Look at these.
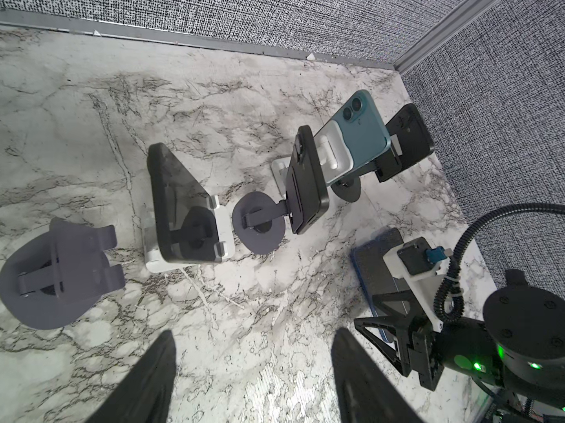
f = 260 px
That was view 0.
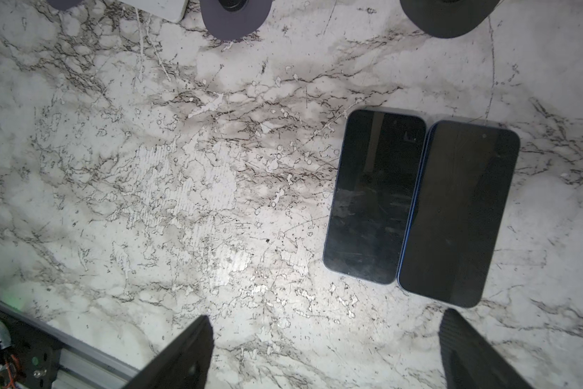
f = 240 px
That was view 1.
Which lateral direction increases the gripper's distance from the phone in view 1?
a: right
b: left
b
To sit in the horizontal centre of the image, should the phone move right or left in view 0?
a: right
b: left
a
